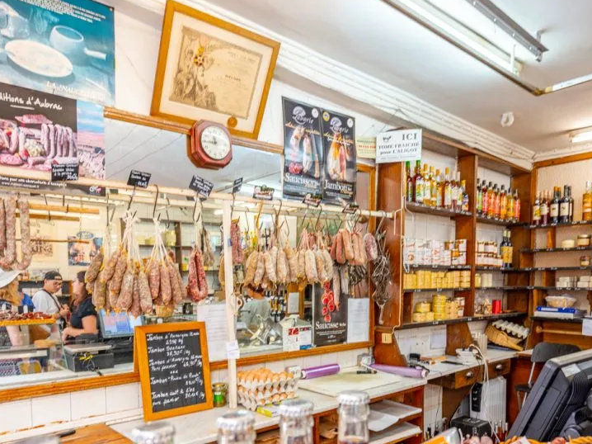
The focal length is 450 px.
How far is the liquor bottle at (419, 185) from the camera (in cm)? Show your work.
Edge pixels: (420, 162), (419, 203)
Real span ~ 34.2 cm
Span in the image = sqrt((420 - 419)**2 + (203 - 162)**2) = 41 px
Distance from the camera = focal length * real span / span in the image = 450 * 34.2 / 41 = 375.4 cm
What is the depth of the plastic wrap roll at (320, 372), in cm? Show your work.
Edge pixels: (300, 374), (340, 368)
Real span ~ 28.9 cm
Span in the image = sqrt((340 - 300)**2 + (374 - 368)**2) = 40 px
Distance from the camera = focal length * real span / span in the image = 450 * 28.9 / 40 = 325.1 cm
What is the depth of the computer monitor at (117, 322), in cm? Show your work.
Edge pixels: (99, 323), (142, 323)
Real span ~ 23.2 cm
Span in the image = 142 - 99 = 43 px
Distance from the camera = focal length * real span / span in the image = 450 * 23.2 / 43 = 242.8 cm
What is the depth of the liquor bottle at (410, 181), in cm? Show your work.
Edge pixels: (410, 161), (410, 201)
Real span ~ 33.4 cm
Span in the image = 201 - 161 = 40 px
Distance from the camera = focal length * real span / span in the image = 450 * 33.4 / 40 = 375.8 cm
